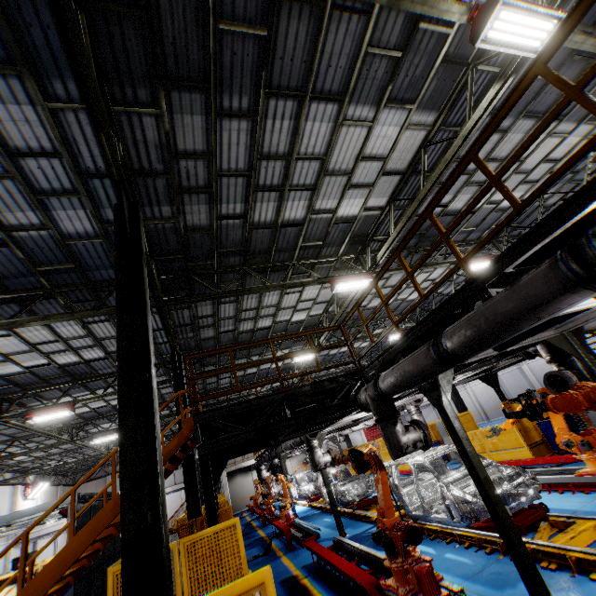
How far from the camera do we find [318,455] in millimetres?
10656

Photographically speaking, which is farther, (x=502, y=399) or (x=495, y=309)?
(x=502, y=399)

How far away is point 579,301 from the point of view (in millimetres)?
2762

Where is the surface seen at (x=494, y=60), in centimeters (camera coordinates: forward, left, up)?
(690, -454, 549)

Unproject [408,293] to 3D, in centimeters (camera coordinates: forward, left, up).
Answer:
(1791, -663, 25)

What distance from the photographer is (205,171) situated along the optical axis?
7.09m

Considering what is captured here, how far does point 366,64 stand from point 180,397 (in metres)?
8.74

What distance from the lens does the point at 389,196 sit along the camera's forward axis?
32.2 feet

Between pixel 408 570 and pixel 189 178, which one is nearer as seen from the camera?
pixel 408 570

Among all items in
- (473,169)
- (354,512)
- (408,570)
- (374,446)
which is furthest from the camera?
(374,446)

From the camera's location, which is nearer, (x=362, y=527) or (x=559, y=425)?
(x=559, y=425)

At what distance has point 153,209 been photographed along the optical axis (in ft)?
24.8

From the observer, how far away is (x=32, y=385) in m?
13.4

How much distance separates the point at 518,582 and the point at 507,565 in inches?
25.1

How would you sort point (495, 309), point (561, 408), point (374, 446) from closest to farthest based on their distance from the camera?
point (561, 408) → point (495, 309) → point (374, 446)

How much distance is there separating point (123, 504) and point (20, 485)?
33862 millimetres

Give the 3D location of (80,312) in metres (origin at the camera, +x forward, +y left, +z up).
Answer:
(8.49, 6.20, -0.41)

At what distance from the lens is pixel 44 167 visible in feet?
19.5

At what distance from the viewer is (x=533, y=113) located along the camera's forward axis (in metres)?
8.63

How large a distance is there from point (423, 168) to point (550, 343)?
5.42 metres

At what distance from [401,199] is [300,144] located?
3.94 m

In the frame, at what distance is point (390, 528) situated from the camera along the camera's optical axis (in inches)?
221

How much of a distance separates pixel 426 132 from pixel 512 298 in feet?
22.2
